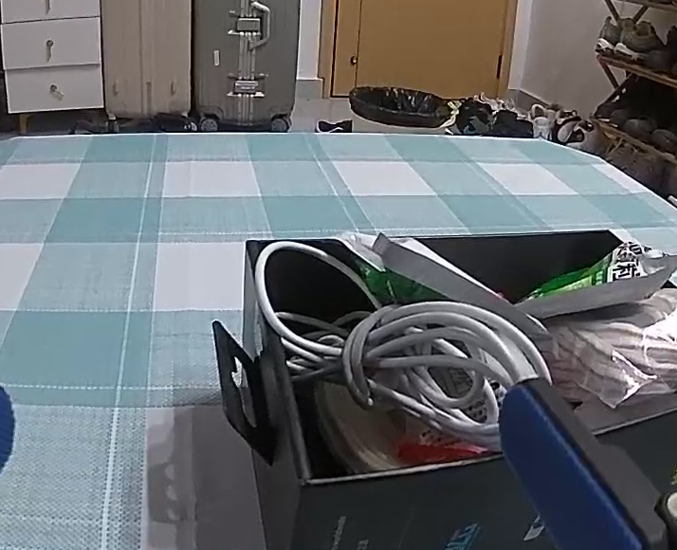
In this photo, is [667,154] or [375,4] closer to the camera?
[667,154]

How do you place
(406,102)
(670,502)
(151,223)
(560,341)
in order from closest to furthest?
(670,502)
(560,341)
(151,223)
(406,102)

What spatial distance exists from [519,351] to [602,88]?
2243 millimetres

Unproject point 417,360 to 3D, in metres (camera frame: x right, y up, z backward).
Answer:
(0.021, -0.022, -0.151)

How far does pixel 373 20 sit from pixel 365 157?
200.0cm

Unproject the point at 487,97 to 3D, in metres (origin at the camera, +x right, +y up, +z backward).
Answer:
(0.722, 0.818, -2.604)

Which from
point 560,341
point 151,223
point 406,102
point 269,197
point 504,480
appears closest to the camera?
point 504,480

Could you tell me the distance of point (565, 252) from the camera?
25.7 centimetres

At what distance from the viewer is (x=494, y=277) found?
9.95 inches

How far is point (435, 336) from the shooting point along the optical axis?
0.152 m

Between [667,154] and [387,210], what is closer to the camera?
[387,210]

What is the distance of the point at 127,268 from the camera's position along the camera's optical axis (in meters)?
0.326

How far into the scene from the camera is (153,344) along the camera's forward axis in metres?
0.270

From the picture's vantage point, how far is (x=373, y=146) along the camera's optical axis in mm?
564

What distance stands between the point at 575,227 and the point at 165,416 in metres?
0.350

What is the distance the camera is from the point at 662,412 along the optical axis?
152mm

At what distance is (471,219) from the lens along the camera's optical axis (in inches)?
17.18

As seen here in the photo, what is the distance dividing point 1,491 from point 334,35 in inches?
93.01

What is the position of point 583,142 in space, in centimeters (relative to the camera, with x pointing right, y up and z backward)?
(87.6, 44.0, -189.2)

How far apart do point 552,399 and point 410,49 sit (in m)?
2.516

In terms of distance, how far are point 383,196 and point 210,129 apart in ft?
5.024

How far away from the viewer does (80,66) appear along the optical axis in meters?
1.656

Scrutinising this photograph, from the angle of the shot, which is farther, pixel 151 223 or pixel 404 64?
pixel 404 64
